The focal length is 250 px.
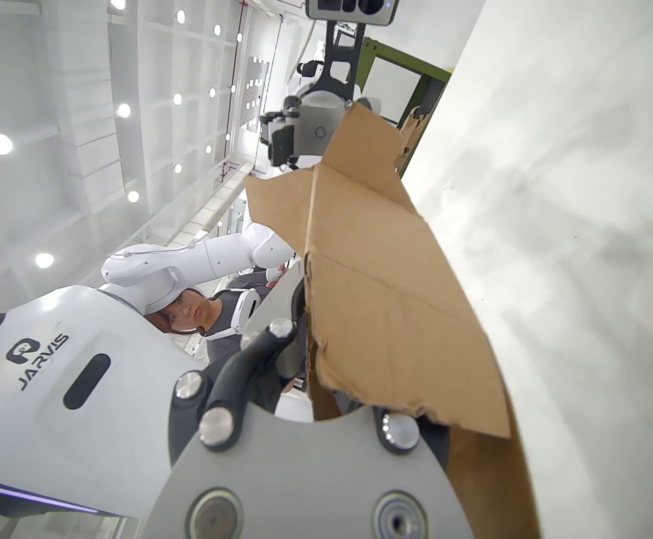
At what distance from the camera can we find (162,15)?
13.238ft

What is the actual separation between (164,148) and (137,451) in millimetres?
6402

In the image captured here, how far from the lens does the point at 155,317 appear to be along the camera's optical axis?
76.9 centimetres

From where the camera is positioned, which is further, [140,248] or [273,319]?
[140,248]

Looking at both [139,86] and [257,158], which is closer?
[139,86]

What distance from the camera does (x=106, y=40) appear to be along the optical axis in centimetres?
334.3

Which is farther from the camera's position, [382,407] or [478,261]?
[478,261]

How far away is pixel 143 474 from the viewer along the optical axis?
277mm

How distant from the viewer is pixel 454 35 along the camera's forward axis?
5.394 ft

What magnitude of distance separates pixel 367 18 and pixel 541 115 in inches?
9.39

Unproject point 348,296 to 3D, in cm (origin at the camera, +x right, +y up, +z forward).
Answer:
(1.0, -1.3, 8.2)

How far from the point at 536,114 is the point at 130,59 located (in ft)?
19.104

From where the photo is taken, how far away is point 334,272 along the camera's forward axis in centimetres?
8.6

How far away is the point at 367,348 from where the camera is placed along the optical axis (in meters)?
0.072

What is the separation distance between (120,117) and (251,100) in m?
3.568

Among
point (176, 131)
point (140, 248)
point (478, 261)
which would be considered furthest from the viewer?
point (176, 131)

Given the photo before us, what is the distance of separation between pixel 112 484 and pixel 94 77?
17.743 feet

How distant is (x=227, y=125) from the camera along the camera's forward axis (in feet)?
22.662

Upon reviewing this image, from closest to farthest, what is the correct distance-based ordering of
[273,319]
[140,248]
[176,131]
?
[273,319], [140,248], [176,131]

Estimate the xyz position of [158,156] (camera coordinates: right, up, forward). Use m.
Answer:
(-3.434, 2.166, 5.120)

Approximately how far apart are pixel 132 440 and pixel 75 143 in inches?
201.96

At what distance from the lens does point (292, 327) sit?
8.3 cm

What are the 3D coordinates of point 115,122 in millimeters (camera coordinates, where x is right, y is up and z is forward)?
(-3508, 2333, 3993)
